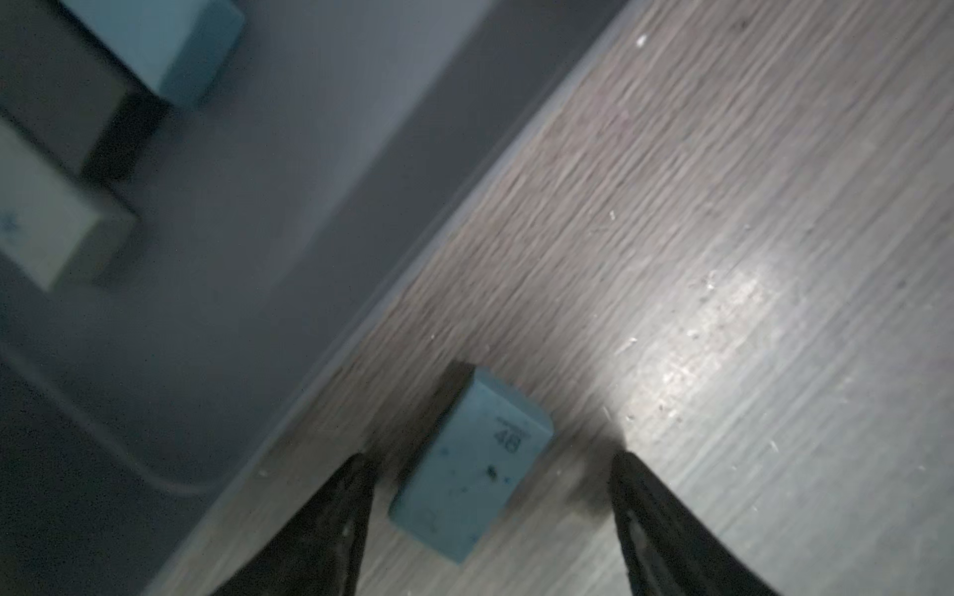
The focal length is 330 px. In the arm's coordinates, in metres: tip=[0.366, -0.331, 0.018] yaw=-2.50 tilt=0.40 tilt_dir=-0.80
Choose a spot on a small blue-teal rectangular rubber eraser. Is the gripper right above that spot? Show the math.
Small blue-teal rectangular rubber eraser: at (472, 464)
Where the gripper would land: (485, 475)
Offset right in the picture ~ -0.002 m
Offset up in the picture ~ 0.009 m
Picture right, in the arm's axes = (cos(yaw), sin(yaw)) = (cos(-2.50), sin(-2.50)) = (-0.801, -0.598)
Picture up, in the arm's axes = (-sin(yaw), cos(yaw)) = (0.598, -0.801)
Move = offset right * picture right + offset up * picture up = -0.002 * (-0.801, -0.598) + 0.009 * (0.598, -0.801) = (0.007, -0.006) m
Goal = tip + move = (0.366, -0.331) + (0.007, -0.006) = (0.373, -0.337) m
Length of the move = sqrt(0.007**2 + (-0.006)**2) = 0.009 m
Lined up (within 0.02 m)? 0.009 < 0.02, so yes
